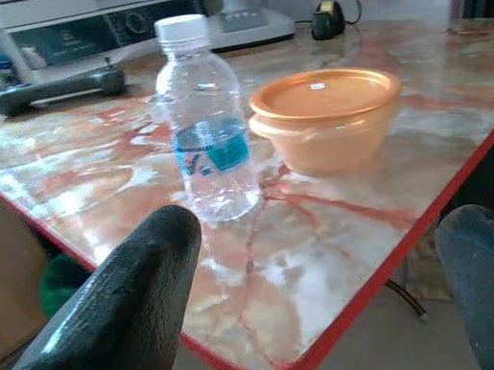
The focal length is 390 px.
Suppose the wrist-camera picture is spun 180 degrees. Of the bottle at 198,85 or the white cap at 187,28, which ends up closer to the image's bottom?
the white cap
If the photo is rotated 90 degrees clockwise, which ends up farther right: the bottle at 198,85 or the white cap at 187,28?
the white cap
